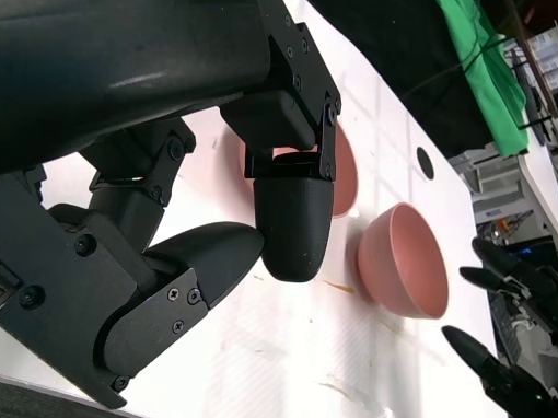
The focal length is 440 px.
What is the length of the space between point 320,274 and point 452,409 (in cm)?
25.8

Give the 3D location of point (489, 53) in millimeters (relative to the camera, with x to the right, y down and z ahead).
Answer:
(487, -360, 982)

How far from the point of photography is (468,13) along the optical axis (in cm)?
91.7

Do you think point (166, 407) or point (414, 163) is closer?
point (166, 407)

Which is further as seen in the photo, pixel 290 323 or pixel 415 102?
pixel 415 102

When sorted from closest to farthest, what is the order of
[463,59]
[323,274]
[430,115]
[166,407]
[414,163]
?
1. [166,407]
2. [323,274]
3. [414,163]
4. [463,59]
5. [430,115]

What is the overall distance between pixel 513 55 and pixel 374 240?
3.268 ft

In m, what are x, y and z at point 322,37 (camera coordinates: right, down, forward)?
(0.056, -0.223, 0.555)

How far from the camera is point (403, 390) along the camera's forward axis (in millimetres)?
434

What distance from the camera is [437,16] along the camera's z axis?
0.804 meters

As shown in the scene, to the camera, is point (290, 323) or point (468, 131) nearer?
point (290, 323)

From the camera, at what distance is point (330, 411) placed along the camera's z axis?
1.135 feet

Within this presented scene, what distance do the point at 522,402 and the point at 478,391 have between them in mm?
307

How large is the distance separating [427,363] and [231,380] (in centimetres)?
29.0

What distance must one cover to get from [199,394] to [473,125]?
981 millimetres

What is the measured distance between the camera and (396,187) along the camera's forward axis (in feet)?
1.907

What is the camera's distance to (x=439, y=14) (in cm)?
80.2

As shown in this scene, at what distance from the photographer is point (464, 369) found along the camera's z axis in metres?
0.561

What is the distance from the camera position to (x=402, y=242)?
0.484m

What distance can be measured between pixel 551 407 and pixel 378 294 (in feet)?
0.524

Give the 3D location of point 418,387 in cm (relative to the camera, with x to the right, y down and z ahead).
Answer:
(14.5, 18.6, 45.7)

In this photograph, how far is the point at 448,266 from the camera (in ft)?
2.060

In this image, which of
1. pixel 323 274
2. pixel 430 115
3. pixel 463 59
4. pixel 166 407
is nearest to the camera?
pixel 166 407
